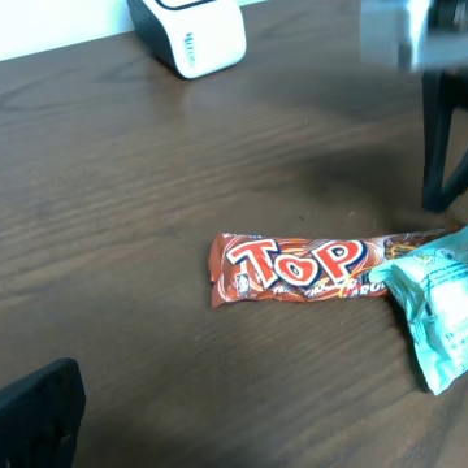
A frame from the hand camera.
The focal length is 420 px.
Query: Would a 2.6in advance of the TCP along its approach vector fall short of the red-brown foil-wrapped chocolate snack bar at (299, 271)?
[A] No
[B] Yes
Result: B
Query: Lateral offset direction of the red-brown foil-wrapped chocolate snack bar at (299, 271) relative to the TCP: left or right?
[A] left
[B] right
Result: B
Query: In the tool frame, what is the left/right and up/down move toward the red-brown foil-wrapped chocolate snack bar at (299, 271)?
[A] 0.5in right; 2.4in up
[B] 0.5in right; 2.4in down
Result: B
